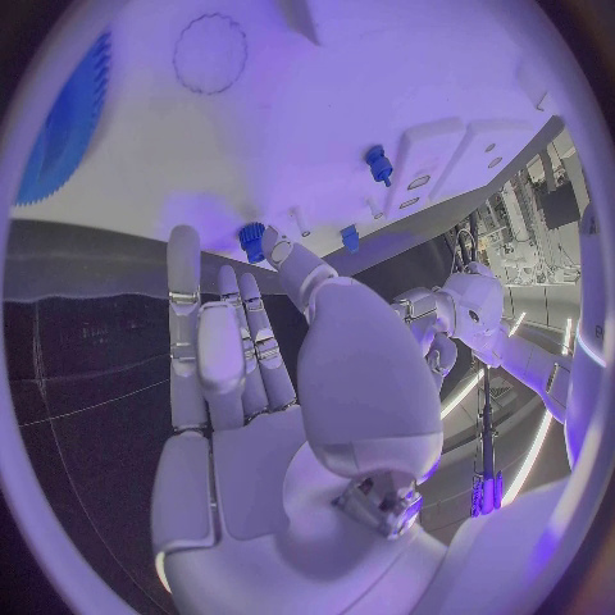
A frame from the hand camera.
How far from the camera would you say the surface at [160, 332] is, in mm? Answer: 545 mm.
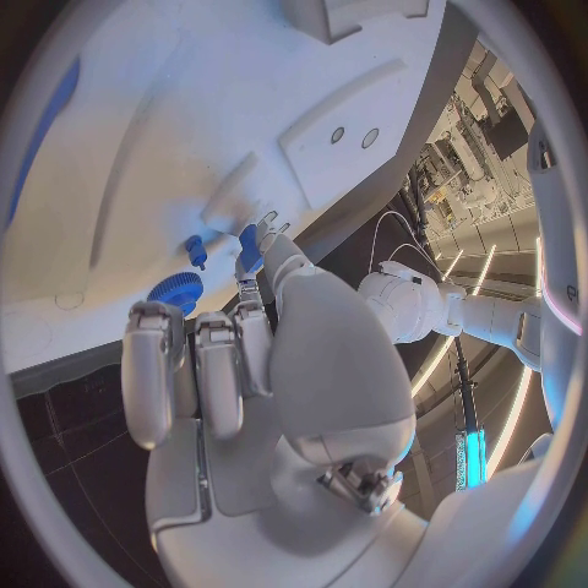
How far from the camera would you say the surface at [207, 131] is, in mm? Answer: 58 mm.
